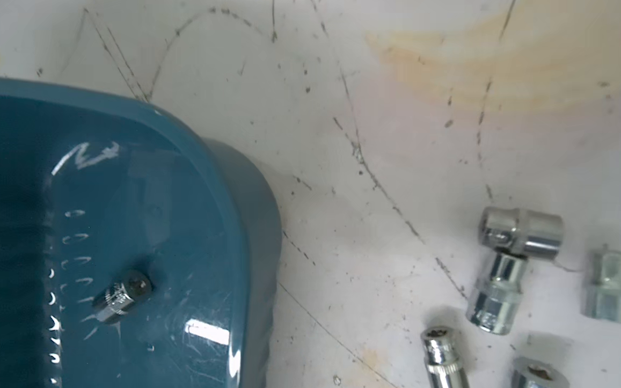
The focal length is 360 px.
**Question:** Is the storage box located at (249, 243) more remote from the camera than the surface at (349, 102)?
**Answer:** No.

